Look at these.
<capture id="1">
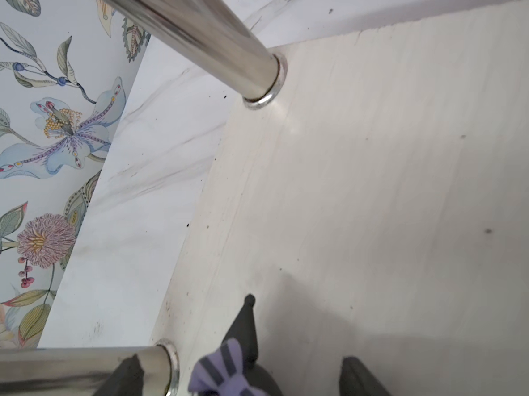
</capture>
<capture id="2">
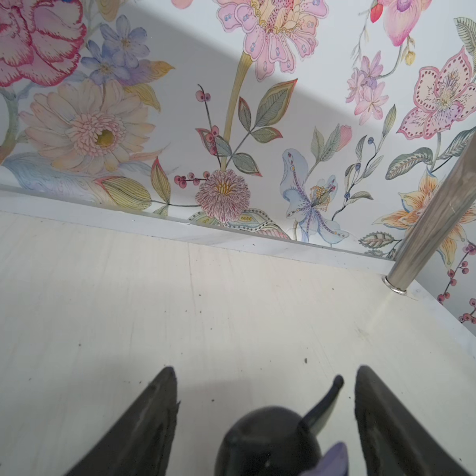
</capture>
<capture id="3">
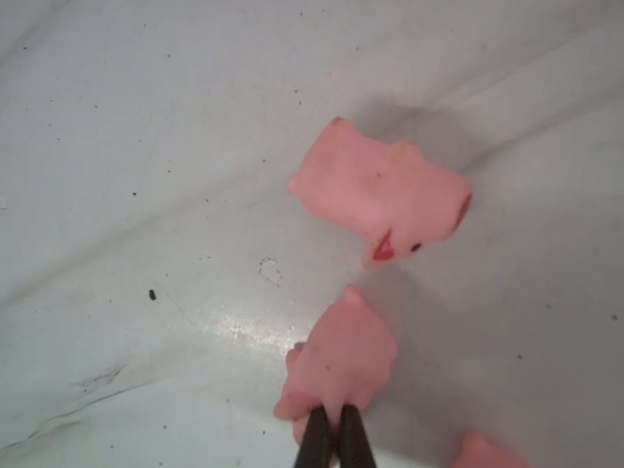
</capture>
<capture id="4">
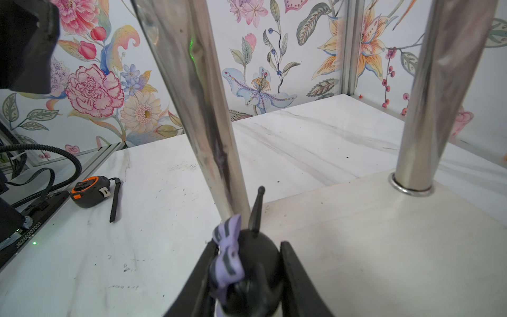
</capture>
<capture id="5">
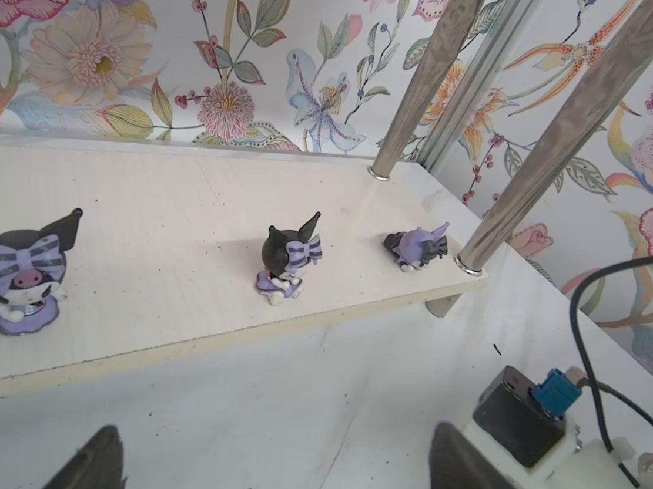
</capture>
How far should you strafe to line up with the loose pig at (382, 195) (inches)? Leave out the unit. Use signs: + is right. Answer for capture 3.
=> 0.5
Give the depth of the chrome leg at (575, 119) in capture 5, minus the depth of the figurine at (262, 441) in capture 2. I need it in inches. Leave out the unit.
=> 9.8
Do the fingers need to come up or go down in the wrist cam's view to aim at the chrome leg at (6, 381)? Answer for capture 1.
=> down
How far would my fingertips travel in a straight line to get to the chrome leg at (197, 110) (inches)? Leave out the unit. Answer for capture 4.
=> 2.9
